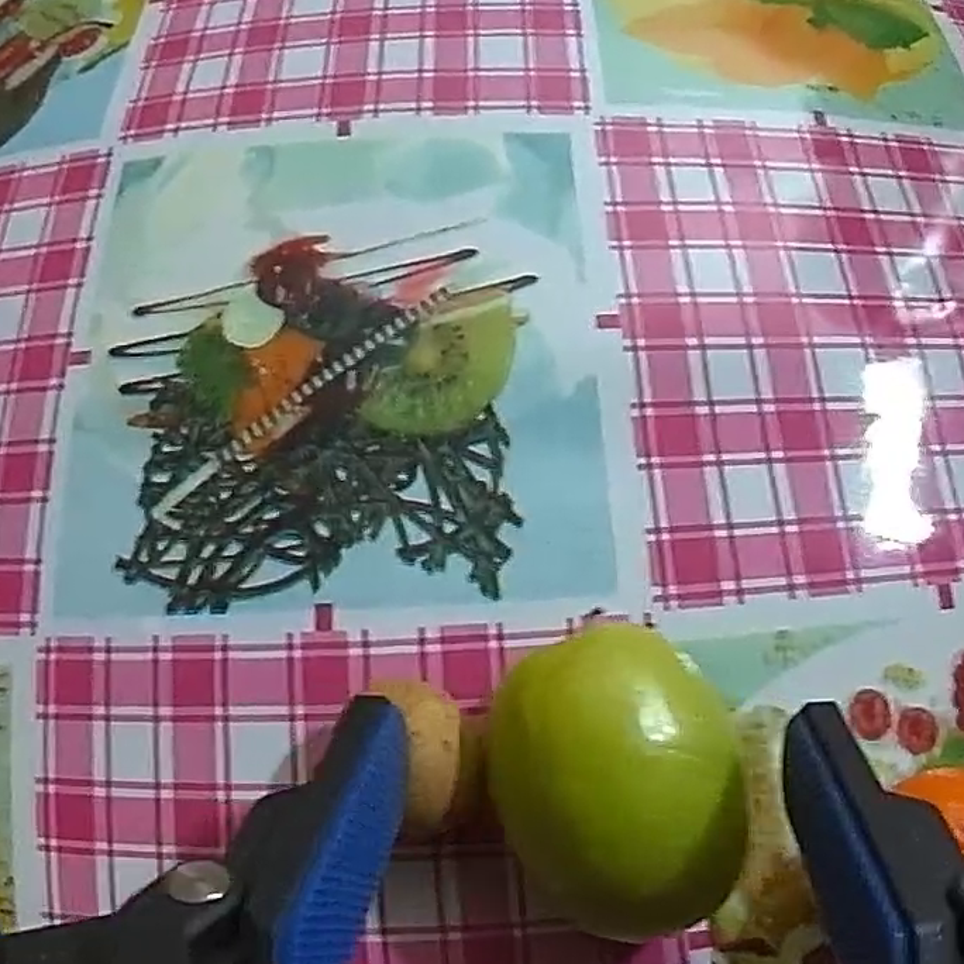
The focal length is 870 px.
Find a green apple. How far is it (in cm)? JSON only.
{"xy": [616, 780], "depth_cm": 11.5}
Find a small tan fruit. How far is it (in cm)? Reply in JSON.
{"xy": [433, 750], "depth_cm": 12.7}
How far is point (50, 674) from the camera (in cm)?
14.4
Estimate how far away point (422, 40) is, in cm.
20.7
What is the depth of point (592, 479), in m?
0.169
